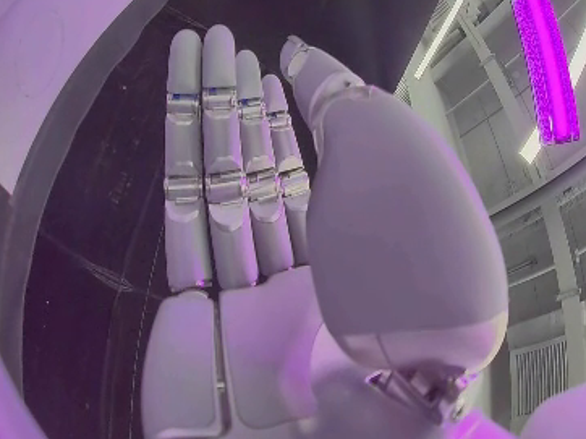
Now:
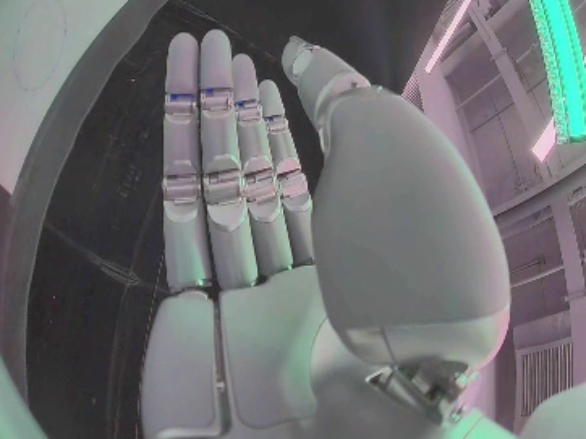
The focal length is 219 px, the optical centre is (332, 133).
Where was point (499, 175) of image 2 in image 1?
[489, 179]
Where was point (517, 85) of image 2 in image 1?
[505, 89]
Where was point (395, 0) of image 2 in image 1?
[384, 8]
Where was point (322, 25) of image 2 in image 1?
[312, 33]
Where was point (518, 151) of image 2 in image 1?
[508, 154]
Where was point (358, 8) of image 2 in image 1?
[347, 17]
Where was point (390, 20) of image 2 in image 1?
[379, 27]
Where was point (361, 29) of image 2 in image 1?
[350, 37]
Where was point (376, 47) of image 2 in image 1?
[365, 55]
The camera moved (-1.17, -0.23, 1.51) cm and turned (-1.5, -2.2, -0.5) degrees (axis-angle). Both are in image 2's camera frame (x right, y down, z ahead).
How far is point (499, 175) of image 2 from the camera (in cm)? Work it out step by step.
Match in image 1: (489, 179)
Lens distortion: too large to triangulate
Depth by eye ~ 211.4 cm
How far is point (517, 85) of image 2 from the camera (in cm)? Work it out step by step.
Match in image 1: (505, 89)
Lens distortion: too large to triangulate
Depth by eye ~ 182.1 cm
